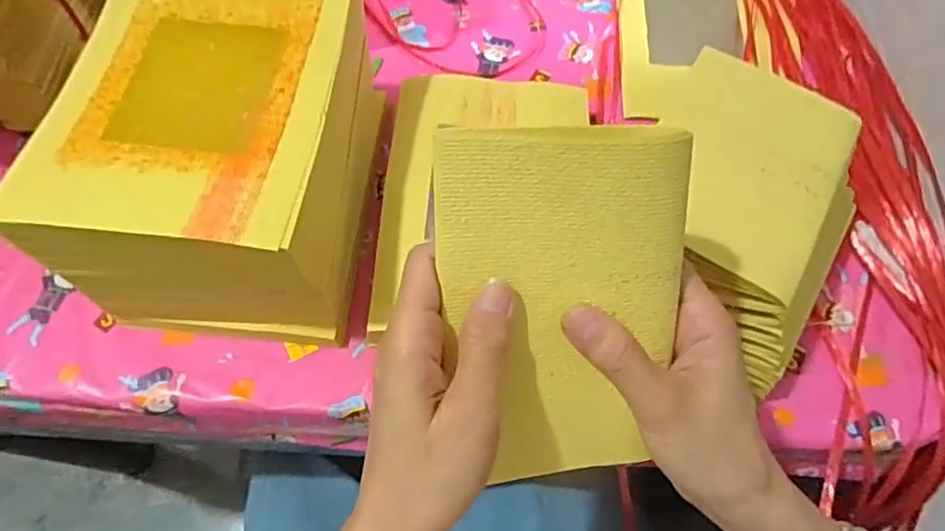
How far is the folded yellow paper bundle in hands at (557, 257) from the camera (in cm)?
27.1
